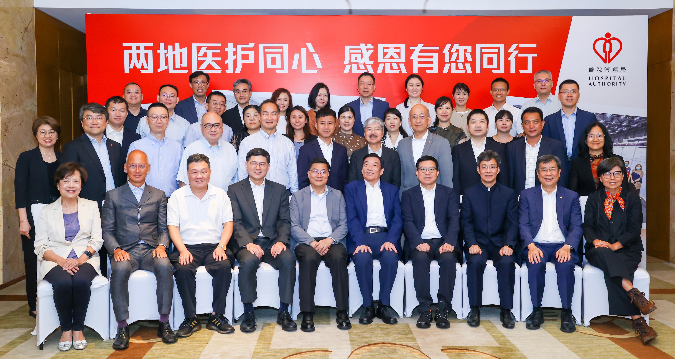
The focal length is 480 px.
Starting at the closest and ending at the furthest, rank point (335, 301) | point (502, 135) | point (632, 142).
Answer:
point (335, 301), point (502, 135), point (632, 142)

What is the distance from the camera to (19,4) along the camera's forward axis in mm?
5406

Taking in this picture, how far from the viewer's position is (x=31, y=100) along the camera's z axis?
18.4ft

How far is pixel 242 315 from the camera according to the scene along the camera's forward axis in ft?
12.6

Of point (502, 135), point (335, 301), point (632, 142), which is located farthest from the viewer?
point (632, 142)

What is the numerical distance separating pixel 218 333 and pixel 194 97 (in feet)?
10.1

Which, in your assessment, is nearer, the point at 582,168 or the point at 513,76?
the point at 582,168

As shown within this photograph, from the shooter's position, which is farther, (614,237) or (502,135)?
(502,135)

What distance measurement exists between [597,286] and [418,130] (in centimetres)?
198

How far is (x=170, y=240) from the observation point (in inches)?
151

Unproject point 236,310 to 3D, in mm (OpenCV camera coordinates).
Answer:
(-765, 993, 3656)

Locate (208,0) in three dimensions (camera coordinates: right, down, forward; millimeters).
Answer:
(-1570, -2179, 5859)

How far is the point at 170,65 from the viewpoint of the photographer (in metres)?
5.79

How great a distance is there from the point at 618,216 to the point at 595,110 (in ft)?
8.32

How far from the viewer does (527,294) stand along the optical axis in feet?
12.2

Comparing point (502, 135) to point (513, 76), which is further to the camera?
point (513, 76)

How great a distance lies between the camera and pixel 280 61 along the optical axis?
231 inches

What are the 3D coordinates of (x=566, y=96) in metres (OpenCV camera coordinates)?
(2.32, -0.83, 4.86)

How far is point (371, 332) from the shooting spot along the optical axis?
3.46m

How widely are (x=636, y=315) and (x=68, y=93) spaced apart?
6879 mm

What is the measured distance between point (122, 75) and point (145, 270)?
3.15 metres

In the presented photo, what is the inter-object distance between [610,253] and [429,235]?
4.41 ft

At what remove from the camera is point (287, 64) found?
19.2 feet
